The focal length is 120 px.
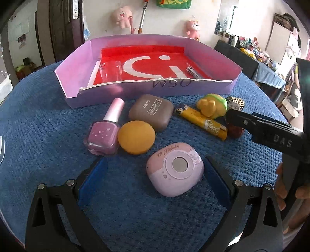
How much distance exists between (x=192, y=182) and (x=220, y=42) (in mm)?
1575

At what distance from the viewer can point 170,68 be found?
0.26 meters

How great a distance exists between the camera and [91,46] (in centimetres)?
23.9

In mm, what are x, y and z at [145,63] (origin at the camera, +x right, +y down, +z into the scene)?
(-20, -141, 260)

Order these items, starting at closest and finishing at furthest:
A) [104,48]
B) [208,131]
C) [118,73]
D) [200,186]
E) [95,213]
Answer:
1. [95,213]
2. [200,186]
3. [208,131]
4. [118,73]
5. [104,48]

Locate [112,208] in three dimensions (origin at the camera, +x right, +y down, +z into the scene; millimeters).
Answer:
(-36, 74, 80)

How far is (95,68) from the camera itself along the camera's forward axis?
0.24 m

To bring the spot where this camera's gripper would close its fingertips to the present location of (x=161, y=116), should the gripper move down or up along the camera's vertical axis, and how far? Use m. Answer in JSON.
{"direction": "up", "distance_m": 0.042}

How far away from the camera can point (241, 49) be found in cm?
83.6

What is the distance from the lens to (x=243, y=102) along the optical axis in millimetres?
167

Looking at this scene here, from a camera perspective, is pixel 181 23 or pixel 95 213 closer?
pixel 95 213

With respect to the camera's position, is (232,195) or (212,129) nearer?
(232,195)

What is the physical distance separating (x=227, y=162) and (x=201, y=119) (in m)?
0.06

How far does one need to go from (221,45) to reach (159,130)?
4.967 ft

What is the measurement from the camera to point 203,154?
4.87 inches

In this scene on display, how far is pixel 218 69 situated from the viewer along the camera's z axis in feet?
0.76

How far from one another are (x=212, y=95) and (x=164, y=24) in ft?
3.89

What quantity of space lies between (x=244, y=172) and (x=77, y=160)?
0.20m

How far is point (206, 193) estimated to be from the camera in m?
0.10

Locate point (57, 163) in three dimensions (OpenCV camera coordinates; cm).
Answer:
(-11.0, 4.4, 9.6)

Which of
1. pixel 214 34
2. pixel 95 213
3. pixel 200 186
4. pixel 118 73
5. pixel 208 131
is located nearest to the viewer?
pixel 95 213

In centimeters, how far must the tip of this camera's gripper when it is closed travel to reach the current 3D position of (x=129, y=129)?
4.0

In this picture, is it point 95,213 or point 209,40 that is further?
point 209,40

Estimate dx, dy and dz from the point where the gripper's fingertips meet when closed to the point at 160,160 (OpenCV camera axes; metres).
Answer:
(0.005, -0.005, -0.037)

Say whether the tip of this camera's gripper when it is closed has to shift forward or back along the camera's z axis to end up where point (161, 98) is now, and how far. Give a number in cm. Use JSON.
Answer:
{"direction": "forward", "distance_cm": 2.1}

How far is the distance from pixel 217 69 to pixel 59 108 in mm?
332

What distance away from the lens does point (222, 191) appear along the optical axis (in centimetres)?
6.4
